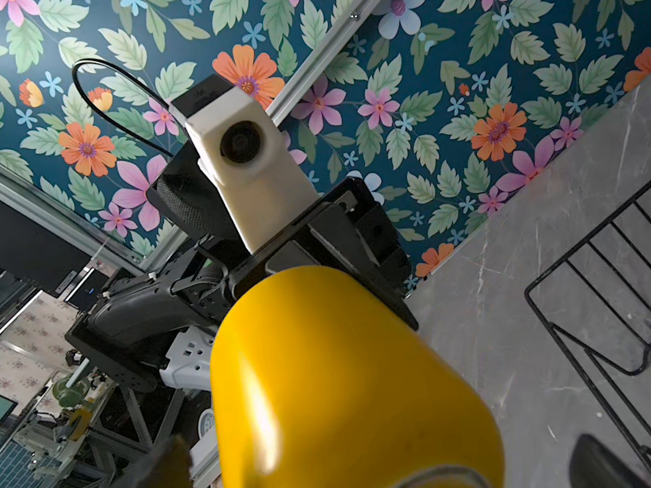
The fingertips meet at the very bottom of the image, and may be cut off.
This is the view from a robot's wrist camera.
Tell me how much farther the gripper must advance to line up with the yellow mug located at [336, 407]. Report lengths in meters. Around 0.007m.
